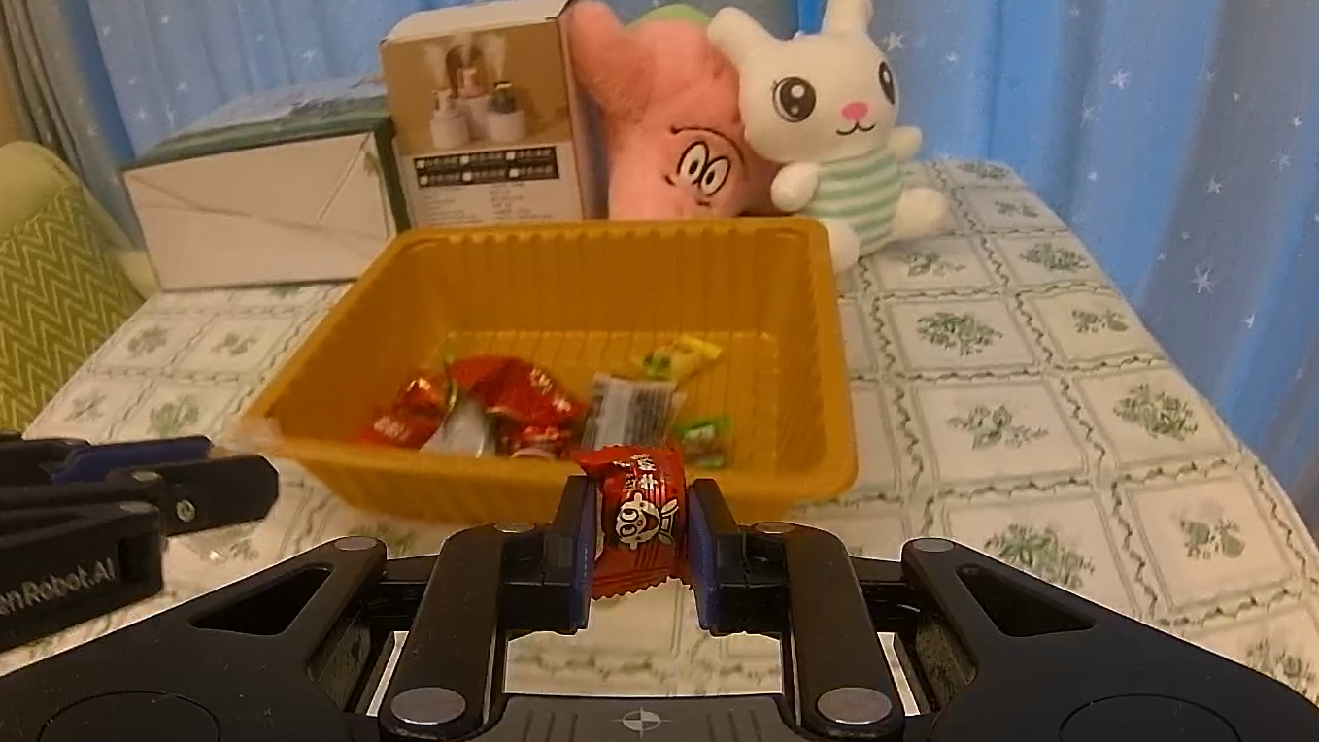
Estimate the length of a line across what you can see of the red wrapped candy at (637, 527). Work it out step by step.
True size ≈ 2.9 cm
Edges: (628, 445), (645, 589)
Apparent size = √((645 - 628)² + (589 - 445)²) = 145 px
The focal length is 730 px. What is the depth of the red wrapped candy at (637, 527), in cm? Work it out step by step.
Depth = focal length · true size / apparent size = 730 · 2.9 / 145 = 14.6 cm
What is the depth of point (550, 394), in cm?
36.1
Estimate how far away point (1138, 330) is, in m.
0.390
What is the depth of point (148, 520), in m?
0.114
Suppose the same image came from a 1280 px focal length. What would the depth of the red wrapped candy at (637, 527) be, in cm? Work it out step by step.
Depth = focal length · true size / apparent size = 1280 · 2.9 / 145 = 25.6 cm
